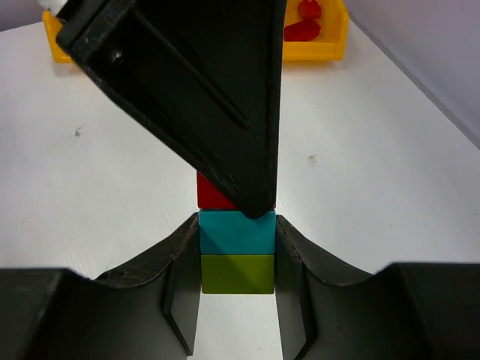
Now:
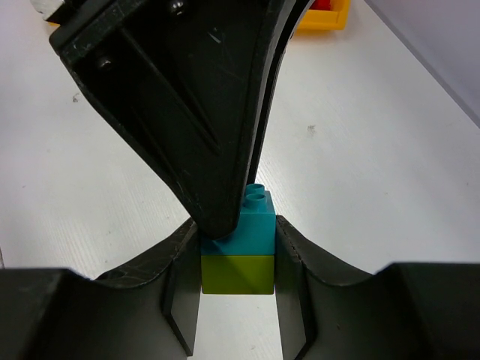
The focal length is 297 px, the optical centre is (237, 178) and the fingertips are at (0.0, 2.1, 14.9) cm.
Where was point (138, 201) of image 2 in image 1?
[137, 236]
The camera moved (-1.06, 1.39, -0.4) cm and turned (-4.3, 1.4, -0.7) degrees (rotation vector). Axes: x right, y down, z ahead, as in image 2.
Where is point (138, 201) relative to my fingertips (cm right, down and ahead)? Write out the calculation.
In image 1: (137, 236)
Lens distortion: small
With the camera's turn undone = (137, 236) rotated by (4.3, -1.4, 0.7) degrees = (129, 212)
Shift in y = 212 - 201 = 11 px
Pixels from centre = 212 - 178 = 34 px
Depth = (focal length * move down - pixels from centre * move ahead) / shift = (297 * 1.39 - 34 * (-0.4)) / 11 = (412.83 - (-13.6)) / 11 = 426.43 / 11 = 38.8 cm
Right of the camera = (x - centre x) * depth / focal length = (138 - 237) * 38.8 / 297 = -12.9 cm
Down from the camera = (y - centre y) * depth / focal length = (201 - 178) * 38.8 / 297 = 3.0 cm
Offset = (right, down, depth) - fingertips = (-12.9, 3.0, 38.8) - (0.0, 2.1, 14.9) = (-12.9, 0.9, 23.9) cm
Would the fingertips close on that exact spot? no
